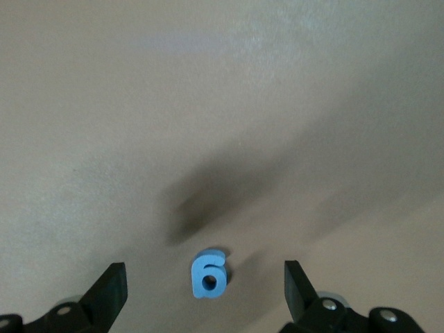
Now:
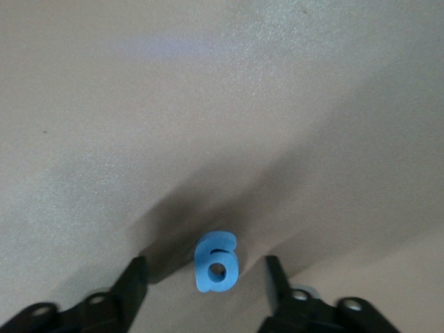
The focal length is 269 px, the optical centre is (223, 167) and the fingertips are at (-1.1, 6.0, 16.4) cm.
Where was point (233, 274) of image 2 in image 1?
[222, 283]
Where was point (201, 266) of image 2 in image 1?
[196, 278]
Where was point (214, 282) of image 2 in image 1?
[207, 290]
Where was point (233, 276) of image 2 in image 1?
[222, 285]
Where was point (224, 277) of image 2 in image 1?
[215, 286]
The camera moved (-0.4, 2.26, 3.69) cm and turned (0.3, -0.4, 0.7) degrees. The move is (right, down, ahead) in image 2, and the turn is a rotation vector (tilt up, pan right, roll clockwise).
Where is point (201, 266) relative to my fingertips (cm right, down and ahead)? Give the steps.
In image 1: (196, 278)
Lens distortion: small
Without the rotation = (196, 278) rotated by (-0.3, 0.4, -0.7) degrees = (199, 280)
Parallax in y = 280 - 266 = 14 px
Pixels from centre = 280 - 167 = 113 px
Depth = (focal length · move down - pixels from centre · move ahead) / parallax = (269 · 2.26 - 113 · 3.69) / 14 = (607.94 - 416.97) / 14 = 190.97 / 14 = 13.6 cm
Right of the camera = (x - centre x) · depth / focal length = (201 - 223) · 13.6 / 269 = -1.1 cm
Down from the camera = (y - centre y) · depth / focal length = (266 - 167) · 13.6 / 269 = 5.0 cm
From the fingertips = (right, down, depth) - fingertips = (-1.1, 5.0, 13.6) - (-1.1, 6.0, 16.4) = (0.0, -1.0, -2.8) cm
Would the fingertips close on that exact spot? maybe
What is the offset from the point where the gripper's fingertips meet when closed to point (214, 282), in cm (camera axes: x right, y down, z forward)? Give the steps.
In image 1: (207, 290)
Lens distortion: small
Without the rotation = (207, 290) rotated by (-0.3, 0.4, -0.7) degrees = (210, 292)
Parallax in y = 292 - 282 = 10 px
Pixels from centre = 292 - 167 = 125 px
Depth = (focal length · move down - pixels from centre · move ahead) / parallax = (269 · 2.26 - 125 · 3.69) / 10 = (607.94 - 461.25) / 10 = 146.69 / 10 = 14.7 cm
Right of the camera = (x - centre x) · depth / focal length = (214 - 223) · 14.7 / 269 = -0.5 cm
Down from the camera = (y - centre y) · depth / focal length = (282 - 167) · 14.7 / 269 = 6.3 cm
From the fingertips = (right, down, depth) - fingertips = (-0.5, 6.3, 14.7) - (-1.1, 6.0, 16.4) = (0.6, 0.3, -1.7) cm
Would the fingertips close on that exact spot? yes
